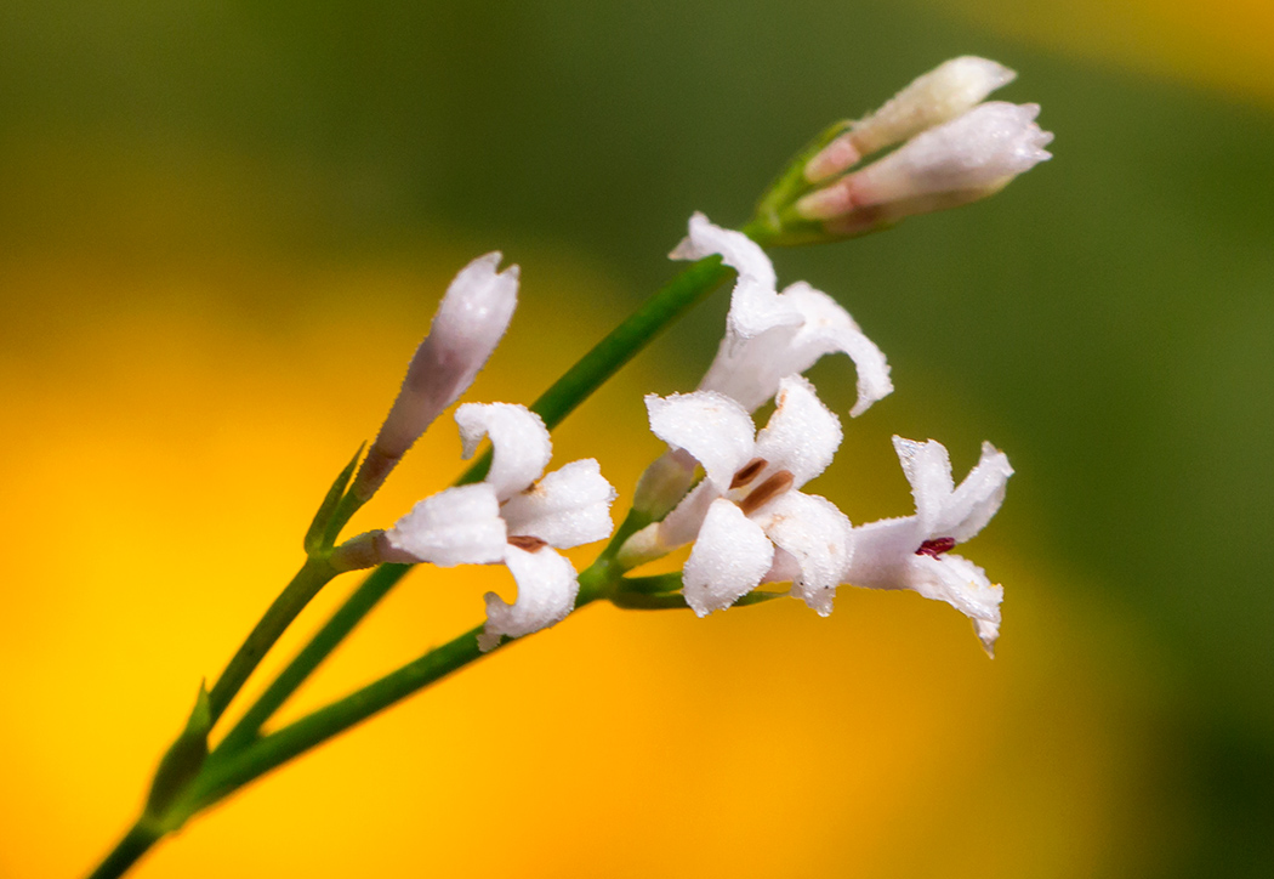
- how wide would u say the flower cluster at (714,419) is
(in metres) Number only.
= 0.011
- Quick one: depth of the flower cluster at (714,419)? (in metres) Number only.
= 0.029
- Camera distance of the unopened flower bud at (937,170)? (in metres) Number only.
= 0.034
